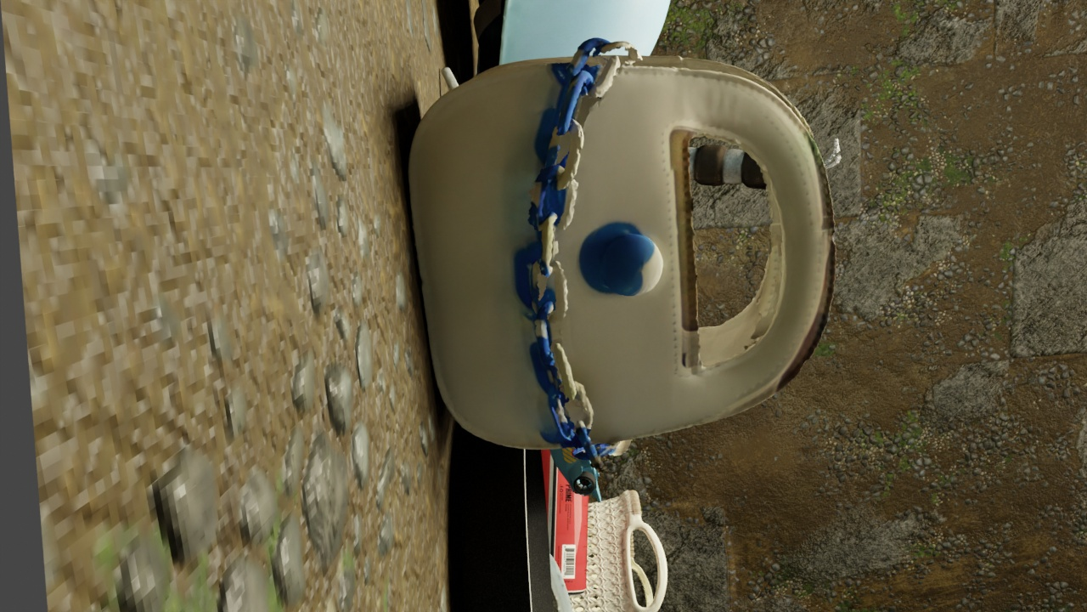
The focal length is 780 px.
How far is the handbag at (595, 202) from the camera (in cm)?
37.4
